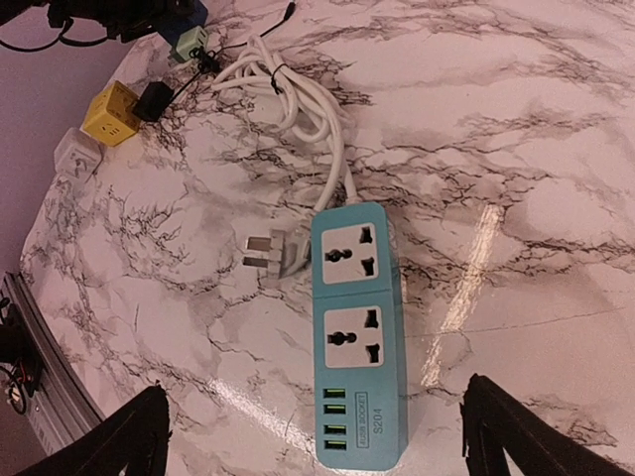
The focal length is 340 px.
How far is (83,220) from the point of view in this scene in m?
0.40

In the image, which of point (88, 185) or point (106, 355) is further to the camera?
point (88, 185)

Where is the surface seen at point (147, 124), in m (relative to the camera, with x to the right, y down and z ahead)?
(-0.214, -0.146, 0.402)

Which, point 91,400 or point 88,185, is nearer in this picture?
point 91,400

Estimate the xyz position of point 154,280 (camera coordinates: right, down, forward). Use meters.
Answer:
(-0.149, 0.043, 0.305)

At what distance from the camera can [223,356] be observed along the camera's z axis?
0.816 ft

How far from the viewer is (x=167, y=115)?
0.39 meters

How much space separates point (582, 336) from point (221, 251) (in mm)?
273

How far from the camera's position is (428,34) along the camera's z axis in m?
0.27

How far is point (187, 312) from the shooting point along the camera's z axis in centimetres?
27.6

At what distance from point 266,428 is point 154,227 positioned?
224mm

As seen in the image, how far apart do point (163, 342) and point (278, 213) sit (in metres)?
0.15

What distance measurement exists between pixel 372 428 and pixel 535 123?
231mm

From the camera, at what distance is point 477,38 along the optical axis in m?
0.24

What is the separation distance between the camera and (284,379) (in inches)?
8.83

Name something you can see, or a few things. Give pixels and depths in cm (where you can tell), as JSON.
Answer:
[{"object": "teal power strip", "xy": [357, 327], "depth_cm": 18.6}, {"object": "green adapter", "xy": [189, 46], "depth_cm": 38.8}, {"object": "coiled white cable", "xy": [298, 98]}]

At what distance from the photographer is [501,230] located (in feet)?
0.64

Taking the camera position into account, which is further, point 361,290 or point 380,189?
point 380,189
